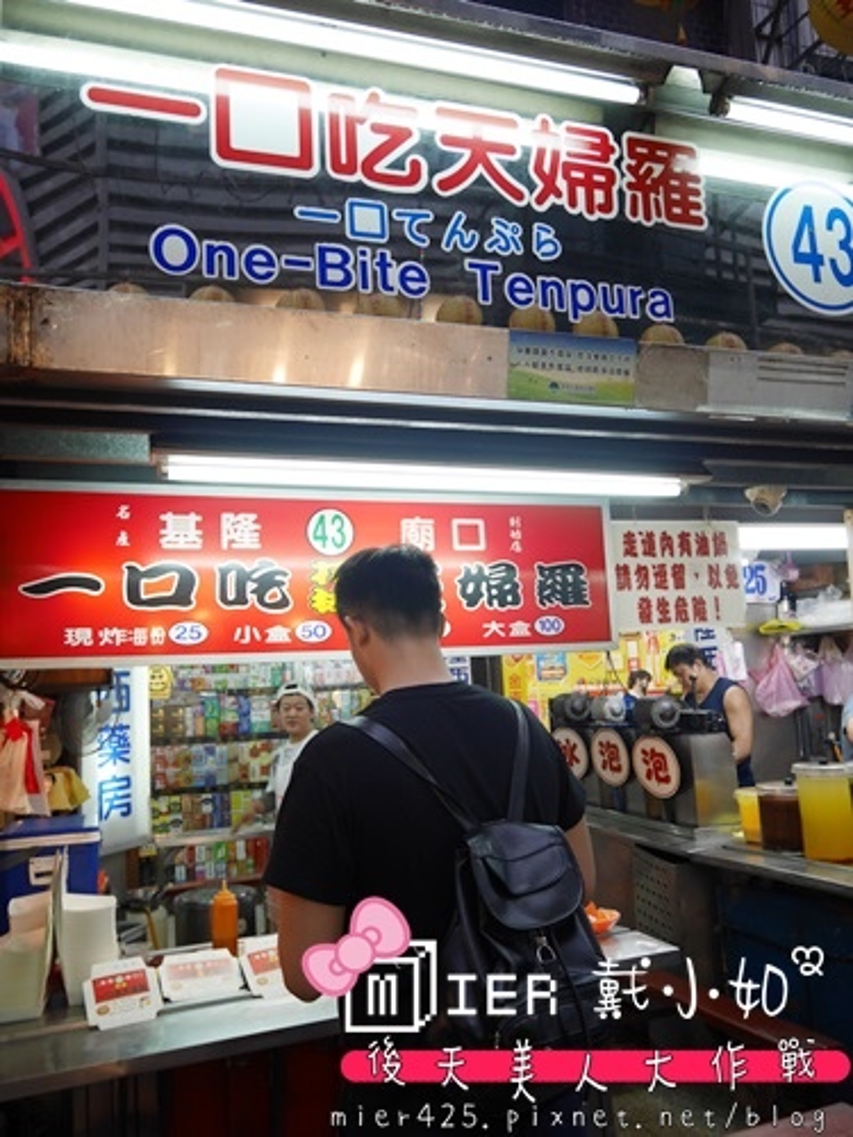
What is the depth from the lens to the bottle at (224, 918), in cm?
211.0
